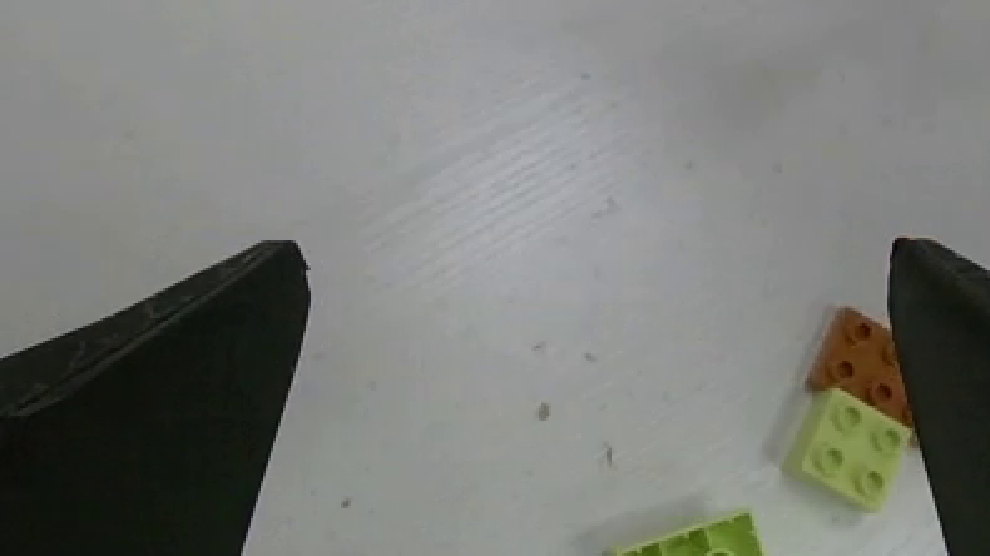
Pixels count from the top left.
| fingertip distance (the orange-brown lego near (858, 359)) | 23 centimeters |
